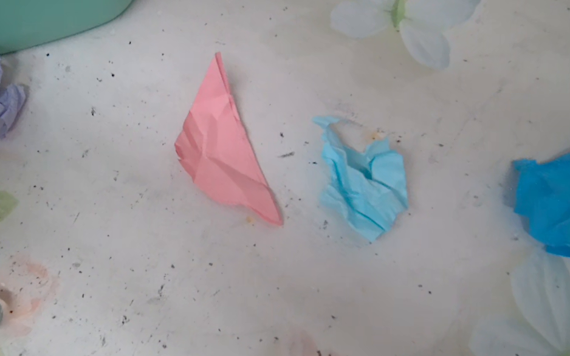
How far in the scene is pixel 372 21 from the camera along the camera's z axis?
343mm

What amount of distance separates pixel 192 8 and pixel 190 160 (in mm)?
125

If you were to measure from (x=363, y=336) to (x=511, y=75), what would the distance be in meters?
0.208

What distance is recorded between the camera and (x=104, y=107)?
10.46 inches

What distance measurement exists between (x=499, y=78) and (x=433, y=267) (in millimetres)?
144

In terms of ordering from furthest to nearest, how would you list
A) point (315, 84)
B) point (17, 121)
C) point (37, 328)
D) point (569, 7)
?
point (569, 7) > point (315, 84) > point (17, 121) > point (37, 328)

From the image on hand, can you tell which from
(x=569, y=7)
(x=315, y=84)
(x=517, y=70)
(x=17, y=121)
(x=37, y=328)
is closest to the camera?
(x=37, y=328)

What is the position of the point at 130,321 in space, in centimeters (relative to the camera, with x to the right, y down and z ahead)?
(-8.8, 7.7, 21.5)

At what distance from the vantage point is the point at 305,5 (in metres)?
0.338

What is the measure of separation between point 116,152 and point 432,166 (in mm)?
205

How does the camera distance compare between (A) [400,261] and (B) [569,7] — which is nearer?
(A) [400,261]

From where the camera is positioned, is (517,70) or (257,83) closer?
(257,83)

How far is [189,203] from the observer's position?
0.253 m

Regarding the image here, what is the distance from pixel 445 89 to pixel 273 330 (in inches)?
7.86

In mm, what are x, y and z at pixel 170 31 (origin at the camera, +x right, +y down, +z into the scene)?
(-86, -101, 303)

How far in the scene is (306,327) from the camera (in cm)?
23.9

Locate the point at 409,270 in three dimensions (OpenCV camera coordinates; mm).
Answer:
(70, 53, 269)

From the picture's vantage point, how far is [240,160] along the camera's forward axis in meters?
0.269

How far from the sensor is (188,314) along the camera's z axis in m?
0.225

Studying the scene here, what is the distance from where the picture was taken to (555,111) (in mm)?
341

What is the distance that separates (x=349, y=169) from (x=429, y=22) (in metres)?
0.149

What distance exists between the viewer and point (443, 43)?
1.142ft
